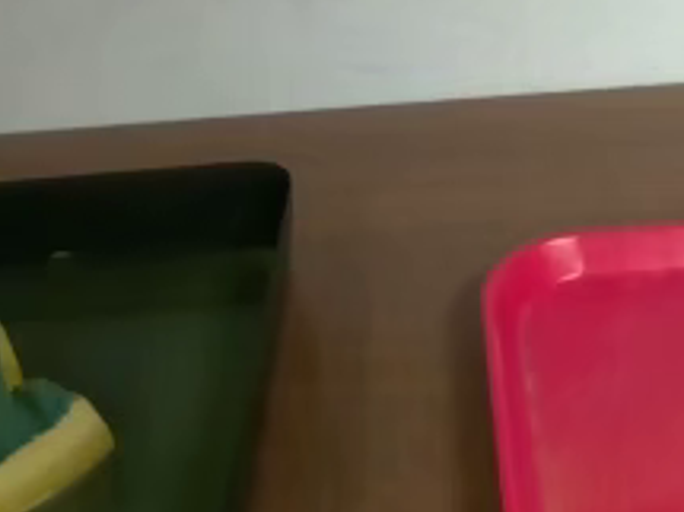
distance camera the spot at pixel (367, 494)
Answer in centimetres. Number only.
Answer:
34.8
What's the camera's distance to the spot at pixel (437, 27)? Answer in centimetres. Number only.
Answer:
59.9
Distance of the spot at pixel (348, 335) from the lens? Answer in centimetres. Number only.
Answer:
42.7
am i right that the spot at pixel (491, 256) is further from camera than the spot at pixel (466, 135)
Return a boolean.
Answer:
False
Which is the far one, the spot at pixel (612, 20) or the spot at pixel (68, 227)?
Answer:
spot at pixel (612, 20)
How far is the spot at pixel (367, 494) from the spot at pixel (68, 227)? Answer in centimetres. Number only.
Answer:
21.8
